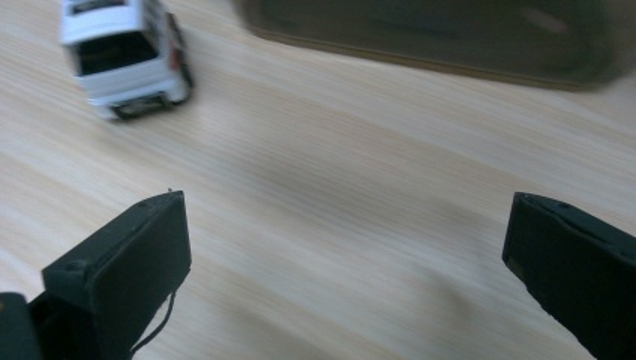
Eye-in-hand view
Input: Depth of the point at (x=278, y=140) from the viewer? (in cm) No need to be exact.
Output: 14
Input: Give me the range from the camera to the box wall at (x=441, y=38). (in cm) No need to be exact.
Output: 16
Input: Between the car at (x=123, y=51) and the point at (x=440, y=101), what's the distance? (in cm) No need to be exact.
Output: 13
Input: Which has the larger distance to the camera, the point at (x=404, y=92) or the car at (x=123, y=51)?
Output: point at (x=404, y=92)
Input: Is it more than 8 centimetres from the camera to the point at (x=386, y=290)? Return a boolean.
Output: True
Input: Find the distance between the point at (x=363, y=291) and the camera. (in cm) No need to be exact.
Output: 11
